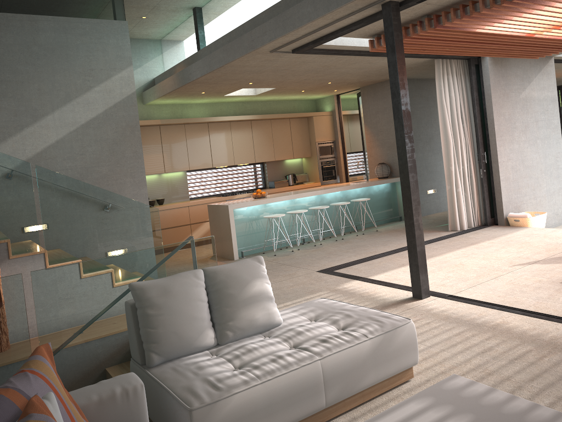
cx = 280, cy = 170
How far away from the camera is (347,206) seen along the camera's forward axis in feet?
29.1

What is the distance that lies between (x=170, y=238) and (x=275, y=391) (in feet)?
23.6

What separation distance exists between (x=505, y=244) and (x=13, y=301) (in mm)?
6221

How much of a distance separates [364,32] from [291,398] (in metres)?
4.47

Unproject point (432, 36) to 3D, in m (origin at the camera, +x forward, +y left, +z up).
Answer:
(5.73, -1.79, 1.58)

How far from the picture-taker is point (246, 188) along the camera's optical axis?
11.2m

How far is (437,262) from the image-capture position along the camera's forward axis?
6302 millimetres

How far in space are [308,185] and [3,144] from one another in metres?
6.64

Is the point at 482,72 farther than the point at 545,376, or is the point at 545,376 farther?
the point at 482,72

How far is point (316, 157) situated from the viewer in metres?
11.5

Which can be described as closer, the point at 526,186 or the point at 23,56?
the point at 23,56

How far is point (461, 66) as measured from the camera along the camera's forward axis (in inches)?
336

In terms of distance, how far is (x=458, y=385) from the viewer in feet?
8.31

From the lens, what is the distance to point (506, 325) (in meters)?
3.91

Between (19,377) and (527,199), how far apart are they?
346 inches

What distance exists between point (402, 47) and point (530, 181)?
17.8ft

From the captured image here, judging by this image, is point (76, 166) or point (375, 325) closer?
point (375, 325)

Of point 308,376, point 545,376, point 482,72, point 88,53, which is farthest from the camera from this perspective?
point 482,72

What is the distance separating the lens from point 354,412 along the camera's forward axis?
2.85m

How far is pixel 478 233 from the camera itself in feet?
25.9

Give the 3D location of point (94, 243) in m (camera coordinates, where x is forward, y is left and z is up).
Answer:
(5.42, 2.08, -0.82)

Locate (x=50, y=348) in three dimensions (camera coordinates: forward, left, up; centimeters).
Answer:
(207, 98, -76)

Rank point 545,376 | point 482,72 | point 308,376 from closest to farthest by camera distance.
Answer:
point 308,376
point 545,376
point 482,72
